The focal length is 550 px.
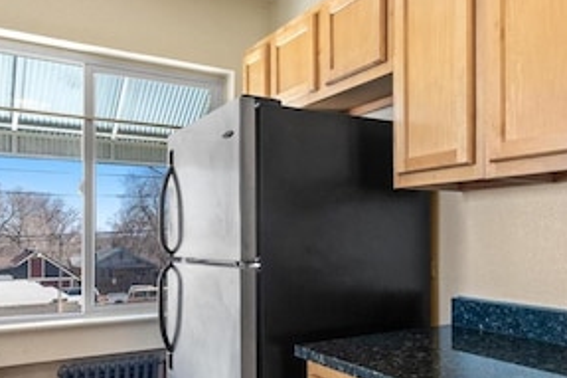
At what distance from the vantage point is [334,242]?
1.86m

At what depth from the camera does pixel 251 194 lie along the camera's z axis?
68.5 inches

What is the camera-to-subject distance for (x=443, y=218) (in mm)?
2085

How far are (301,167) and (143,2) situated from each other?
5.67ft

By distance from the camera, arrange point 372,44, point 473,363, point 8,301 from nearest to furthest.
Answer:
point 473,363 → point 372,44 → point 8,301

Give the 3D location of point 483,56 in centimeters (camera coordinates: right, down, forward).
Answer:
(57, -37, 155)

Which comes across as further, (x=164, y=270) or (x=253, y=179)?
(x=164, y=270)

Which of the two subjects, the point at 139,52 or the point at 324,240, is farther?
the point at 139,52

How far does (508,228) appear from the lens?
1.83 metres

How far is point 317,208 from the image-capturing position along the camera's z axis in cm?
184

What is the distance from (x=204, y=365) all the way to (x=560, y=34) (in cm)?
151

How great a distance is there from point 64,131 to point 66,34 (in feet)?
1.57

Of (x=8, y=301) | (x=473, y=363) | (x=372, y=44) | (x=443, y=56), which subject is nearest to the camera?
(x=473, y=363)

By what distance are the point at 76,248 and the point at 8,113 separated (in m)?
0.73

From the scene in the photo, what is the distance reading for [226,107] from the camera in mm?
1847

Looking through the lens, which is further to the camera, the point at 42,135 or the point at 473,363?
the point at 42,135

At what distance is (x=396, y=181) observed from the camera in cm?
184

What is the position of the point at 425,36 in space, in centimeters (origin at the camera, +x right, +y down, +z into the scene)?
(45, -47, 175)

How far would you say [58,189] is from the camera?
2.96 metres

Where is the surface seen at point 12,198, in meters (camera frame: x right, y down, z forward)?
(-1.31, 0.06, 2.86)

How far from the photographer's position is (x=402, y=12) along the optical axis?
1.85 metres

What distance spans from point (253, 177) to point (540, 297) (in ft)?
3.28

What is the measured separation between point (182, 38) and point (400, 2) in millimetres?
1611
